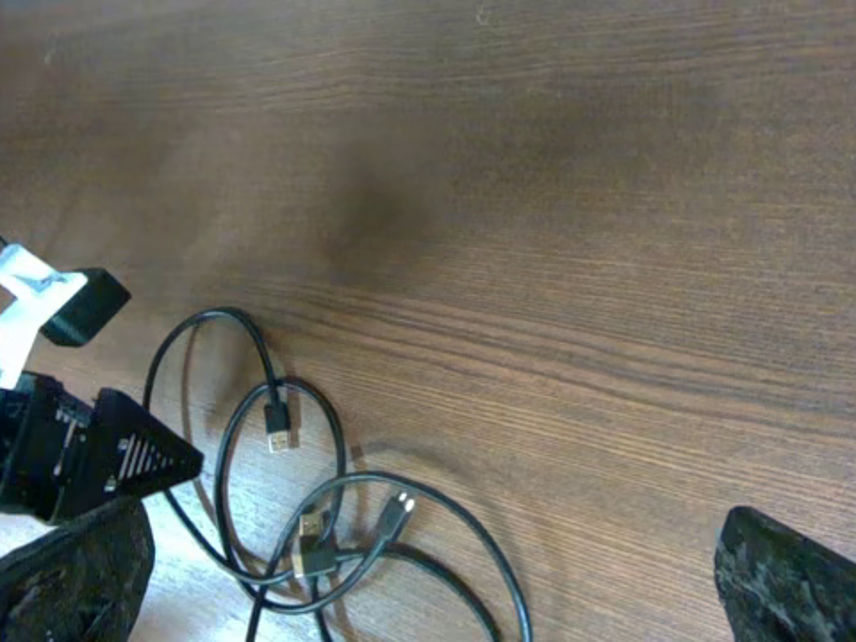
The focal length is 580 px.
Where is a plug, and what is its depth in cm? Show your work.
Pixel: (314, 555)
Opposite edges: (307, 514), (316, 575)
Apparent span = sqrt((316 - 307)^2 + (575 - 514)^2) = 62 px
Real span: about 3.8 cm
Depth = focal length * real span / apparent span = 580 * 3.8 / 62 = 35.5 cm
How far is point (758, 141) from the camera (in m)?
0.282
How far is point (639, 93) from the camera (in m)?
0.313
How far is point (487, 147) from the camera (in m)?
0.351
